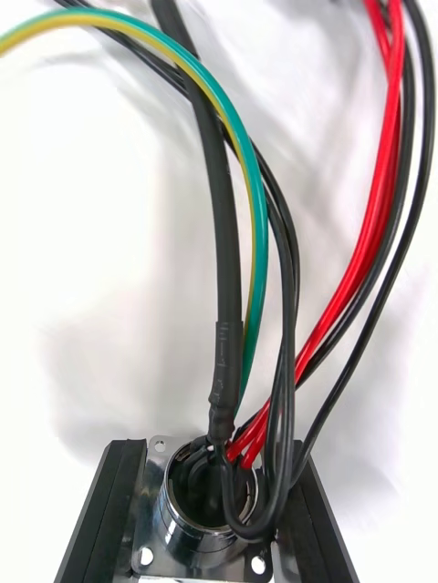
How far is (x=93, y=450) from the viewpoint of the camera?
0.352ft

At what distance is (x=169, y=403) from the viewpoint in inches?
3.96

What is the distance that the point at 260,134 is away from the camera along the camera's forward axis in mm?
86

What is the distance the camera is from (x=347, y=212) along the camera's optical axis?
0.279ft

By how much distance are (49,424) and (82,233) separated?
0.196 ft

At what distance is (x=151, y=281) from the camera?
0.096m

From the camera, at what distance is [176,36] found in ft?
0.261

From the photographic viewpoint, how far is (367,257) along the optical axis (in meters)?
0.076

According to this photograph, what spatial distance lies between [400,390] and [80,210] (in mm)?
95

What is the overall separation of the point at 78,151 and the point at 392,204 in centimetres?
7.9

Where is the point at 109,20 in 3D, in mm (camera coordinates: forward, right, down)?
(81, -25, -62)

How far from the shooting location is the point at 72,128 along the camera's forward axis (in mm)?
94

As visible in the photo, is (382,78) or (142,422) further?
(142,422)

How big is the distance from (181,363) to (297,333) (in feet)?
0.106

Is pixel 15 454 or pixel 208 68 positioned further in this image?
pixel 15 454

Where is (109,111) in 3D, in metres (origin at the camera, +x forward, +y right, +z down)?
(0.091, -0.027, -0.046)

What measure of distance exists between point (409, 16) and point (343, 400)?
0.289 feet

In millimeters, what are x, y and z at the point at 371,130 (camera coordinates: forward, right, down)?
(82, 36, -37)

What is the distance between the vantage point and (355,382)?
9.0 cm

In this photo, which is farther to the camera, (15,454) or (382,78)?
(15,454)

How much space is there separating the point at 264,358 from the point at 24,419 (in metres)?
0.077
